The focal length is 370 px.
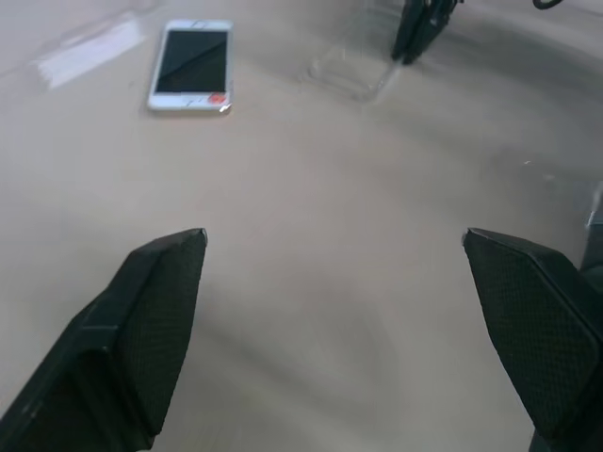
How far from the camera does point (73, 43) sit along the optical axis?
27.9 centimetres

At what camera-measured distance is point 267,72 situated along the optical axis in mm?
280

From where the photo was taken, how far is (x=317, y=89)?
0.274 metres

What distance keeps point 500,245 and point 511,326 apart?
17 millimetres

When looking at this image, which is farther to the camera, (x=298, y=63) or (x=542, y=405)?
(x=298, y=63)

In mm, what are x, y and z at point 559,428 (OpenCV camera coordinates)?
(44, 35, 63)

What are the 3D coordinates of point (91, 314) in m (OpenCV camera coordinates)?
(-0.034, 0.015, 0.061)

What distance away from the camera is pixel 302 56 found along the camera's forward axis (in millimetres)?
298

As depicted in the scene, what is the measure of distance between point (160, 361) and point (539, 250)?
77 millimetres

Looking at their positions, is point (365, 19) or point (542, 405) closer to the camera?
point (542, 405)

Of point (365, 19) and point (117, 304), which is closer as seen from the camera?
point (117, 304)

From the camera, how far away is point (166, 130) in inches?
9.33

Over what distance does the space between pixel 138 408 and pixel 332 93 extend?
25.1 cm

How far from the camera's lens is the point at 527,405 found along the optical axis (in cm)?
7.2

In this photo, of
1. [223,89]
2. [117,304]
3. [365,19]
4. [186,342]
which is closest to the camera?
[117,304]

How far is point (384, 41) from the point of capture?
0.318 meters

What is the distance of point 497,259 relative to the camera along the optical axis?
8.3cm

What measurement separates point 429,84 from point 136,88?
21.7cm

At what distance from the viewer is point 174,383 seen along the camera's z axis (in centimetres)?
7.6

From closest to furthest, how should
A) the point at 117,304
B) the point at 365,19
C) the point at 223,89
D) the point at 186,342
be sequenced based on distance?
the point at 117,304, the point at 186,342, the point at 223,89, the point at 365,19

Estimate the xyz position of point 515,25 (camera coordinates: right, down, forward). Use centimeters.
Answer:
(20.3, -19.1, 35.1)

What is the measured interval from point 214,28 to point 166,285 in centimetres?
28.9
